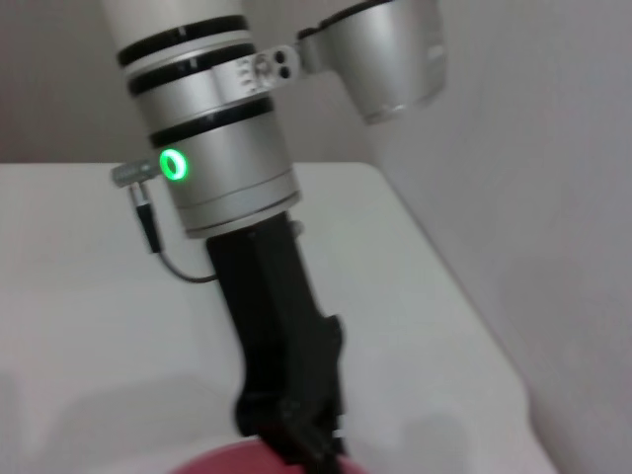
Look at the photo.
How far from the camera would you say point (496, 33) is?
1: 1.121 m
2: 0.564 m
2
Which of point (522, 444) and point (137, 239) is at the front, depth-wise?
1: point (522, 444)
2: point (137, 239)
1
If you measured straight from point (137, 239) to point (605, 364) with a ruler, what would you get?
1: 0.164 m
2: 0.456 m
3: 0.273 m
2
